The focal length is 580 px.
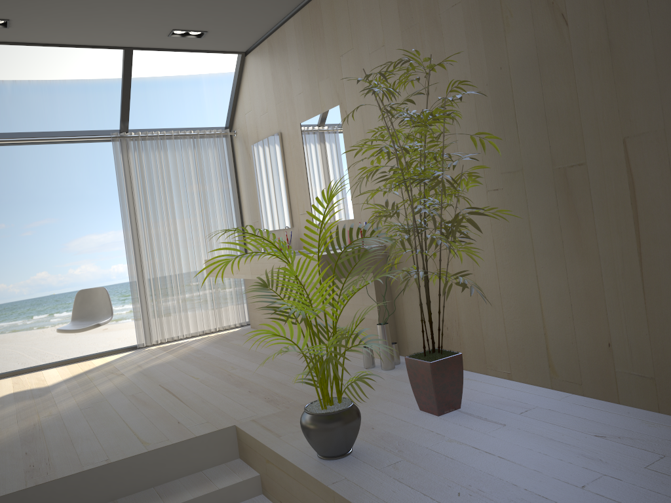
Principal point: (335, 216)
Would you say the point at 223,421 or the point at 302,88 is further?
the point at 302,88

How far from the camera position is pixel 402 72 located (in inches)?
144

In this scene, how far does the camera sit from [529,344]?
3.01 meters

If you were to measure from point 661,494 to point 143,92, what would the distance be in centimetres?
1566

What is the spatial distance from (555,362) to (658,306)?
642 mm

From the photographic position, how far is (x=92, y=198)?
1499 cm

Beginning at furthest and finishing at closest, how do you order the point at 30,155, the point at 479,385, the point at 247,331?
the point at 30,155
the point at 247,331
the point at 479,385

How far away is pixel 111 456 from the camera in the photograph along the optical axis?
2.76m

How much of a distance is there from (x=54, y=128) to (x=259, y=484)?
46.7 feet

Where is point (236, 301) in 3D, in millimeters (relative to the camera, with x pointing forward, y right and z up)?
(6030, -1025, -883)

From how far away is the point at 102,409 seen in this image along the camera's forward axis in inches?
143

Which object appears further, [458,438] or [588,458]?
[458,438]

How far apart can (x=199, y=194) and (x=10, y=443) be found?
3147mm

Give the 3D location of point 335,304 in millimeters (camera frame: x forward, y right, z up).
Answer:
(2368, 1, -360)

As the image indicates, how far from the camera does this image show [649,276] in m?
2.42

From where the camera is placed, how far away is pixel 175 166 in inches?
229

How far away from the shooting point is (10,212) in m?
14.2

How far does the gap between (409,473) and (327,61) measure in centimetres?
313

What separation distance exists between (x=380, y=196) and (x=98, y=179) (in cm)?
1284

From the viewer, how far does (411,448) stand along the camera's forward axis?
2.40 m

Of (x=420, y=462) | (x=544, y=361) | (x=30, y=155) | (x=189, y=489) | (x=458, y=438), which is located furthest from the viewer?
(x=30, y=155)

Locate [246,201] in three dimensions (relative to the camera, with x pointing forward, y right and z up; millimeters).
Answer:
(6115, -936, 162)

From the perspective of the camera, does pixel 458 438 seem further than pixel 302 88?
No
